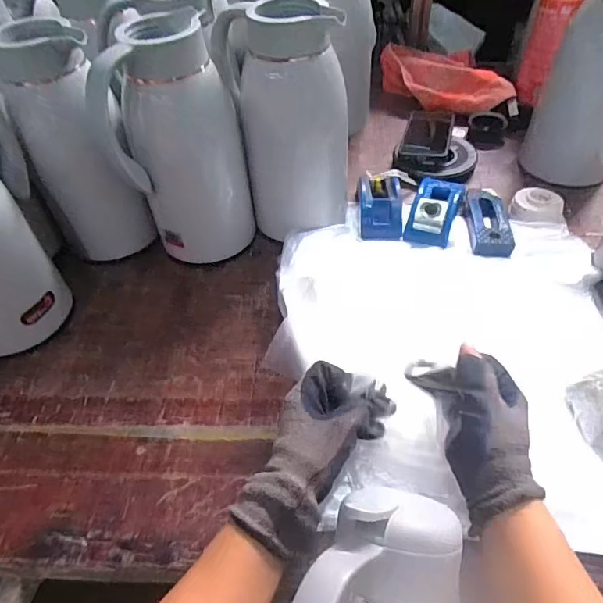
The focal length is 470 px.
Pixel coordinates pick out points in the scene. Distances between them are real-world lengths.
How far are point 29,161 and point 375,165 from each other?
1.726 ft

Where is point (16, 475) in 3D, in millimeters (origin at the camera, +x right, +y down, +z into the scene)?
(-288, 176, 470)

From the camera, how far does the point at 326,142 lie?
59.1 centimetres

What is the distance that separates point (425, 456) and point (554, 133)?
1.838 ft

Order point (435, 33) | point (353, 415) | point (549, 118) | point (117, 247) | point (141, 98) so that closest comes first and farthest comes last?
point (353, 415) → point (141, 98) → point (117, 247) → point (549, 118) → point (435, 33)

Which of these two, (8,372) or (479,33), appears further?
(479,33)

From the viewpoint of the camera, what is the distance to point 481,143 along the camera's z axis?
0.845 meters

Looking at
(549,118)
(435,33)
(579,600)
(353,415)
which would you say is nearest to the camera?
(579,600)

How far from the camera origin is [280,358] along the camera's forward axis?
1.514ft

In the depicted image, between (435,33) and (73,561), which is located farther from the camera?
(435,33)

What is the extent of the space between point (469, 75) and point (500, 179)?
249 millimetres

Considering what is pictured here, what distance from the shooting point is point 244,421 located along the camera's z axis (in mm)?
492

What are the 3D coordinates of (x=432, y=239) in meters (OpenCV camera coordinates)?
(0.182, -0.086, 0.657)

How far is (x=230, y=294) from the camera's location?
0.618 metres

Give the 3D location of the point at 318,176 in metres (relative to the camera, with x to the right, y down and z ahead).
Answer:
(0.022, -0.165, 0.626)

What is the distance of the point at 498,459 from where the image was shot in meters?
0.353

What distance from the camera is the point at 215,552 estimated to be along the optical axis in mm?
332

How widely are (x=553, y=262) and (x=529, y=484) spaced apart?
0.329 meters

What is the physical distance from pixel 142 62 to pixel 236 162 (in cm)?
15.1

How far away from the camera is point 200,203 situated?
598mm

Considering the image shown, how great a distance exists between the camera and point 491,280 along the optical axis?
58.2 centimetres

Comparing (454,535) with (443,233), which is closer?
(454,535)

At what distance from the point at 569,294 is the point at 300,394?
14.19 inches
